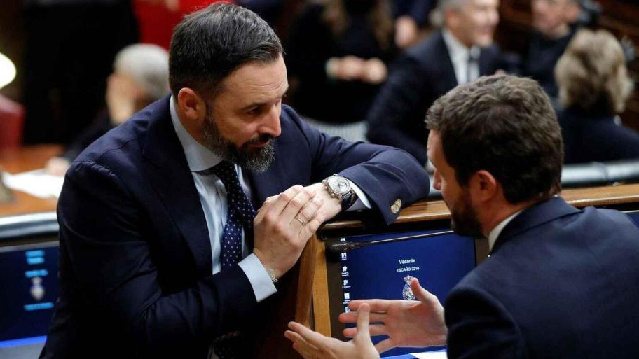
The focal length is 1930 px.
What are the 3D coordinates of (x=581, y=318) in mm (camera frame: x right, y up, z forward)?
(438, -232, 3227)

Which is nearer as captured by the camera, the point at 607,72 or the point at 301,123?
the point at 301,123

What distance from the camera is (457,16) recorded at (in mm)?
8910

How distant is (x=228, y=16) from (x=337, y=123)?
661cm

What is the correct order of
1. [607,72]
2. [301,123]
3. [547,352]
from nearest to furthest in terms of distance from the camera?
[547,352] → [301,123] → [607,72]

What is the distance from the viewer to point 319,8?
10.2m

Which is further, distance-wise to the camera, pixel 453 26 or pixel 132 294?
pixel 453 26

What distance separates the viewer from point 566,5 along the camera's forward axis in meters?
11.2

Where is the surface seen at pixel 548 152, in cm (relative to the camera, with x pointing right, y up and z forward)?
(40, 5, 340)

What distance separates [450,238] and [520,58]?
7.93 metres

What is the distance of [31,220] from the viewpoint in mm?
5081

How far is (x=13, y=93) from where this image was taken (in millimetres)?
13390

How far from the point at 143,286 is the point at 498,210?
0.73 metres

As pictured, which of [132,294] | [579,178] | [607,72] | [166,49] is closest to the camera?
[132,294]

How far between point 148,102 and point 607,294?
5.39m

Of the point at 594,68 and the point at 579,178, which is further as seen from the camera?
the point at 594,68

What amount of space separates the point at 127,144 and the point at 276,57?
355mm

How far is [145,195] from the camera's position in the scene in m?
3.85

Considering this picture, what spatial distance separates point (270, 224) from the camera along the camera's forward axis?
382cm

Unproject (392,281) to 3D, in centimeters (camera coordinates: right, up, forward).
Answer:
(16, -22, 409)

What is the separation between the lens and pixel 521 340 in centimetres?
309

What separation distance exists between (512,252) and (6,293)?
78.2 inches

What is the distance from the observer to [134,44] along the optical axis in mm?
11714
